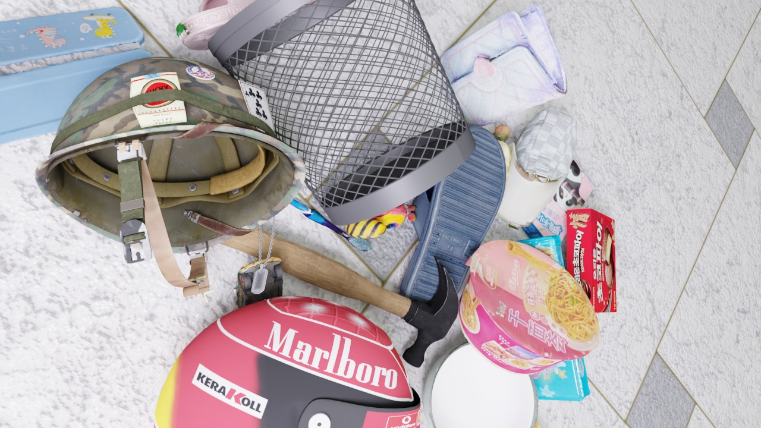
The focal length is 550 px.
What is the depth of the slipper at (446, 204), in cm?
72.9
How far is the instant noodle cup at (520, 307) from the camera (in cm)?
69.1
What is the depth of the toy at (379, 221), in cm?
66.8
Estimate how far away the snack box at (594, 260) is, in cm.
85.5
